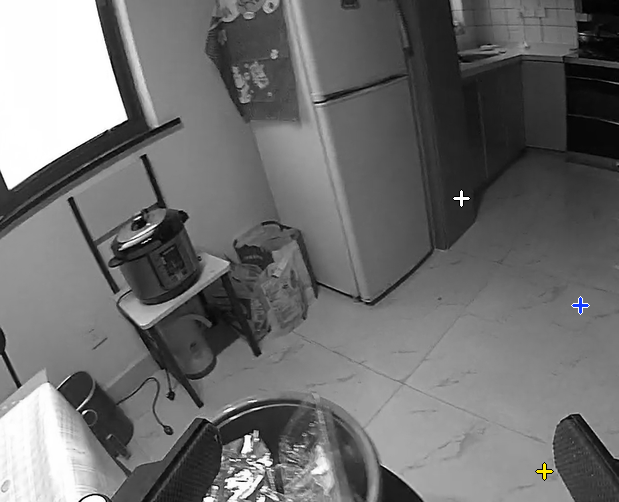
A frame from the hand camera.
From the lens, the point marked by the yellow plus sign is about 0.86 m away.
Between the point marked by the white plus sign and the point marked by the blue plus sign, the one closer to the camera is the point marked by the blue plus sign.
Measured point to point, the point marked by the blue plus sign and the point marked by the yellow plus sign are 0.75 m apart.
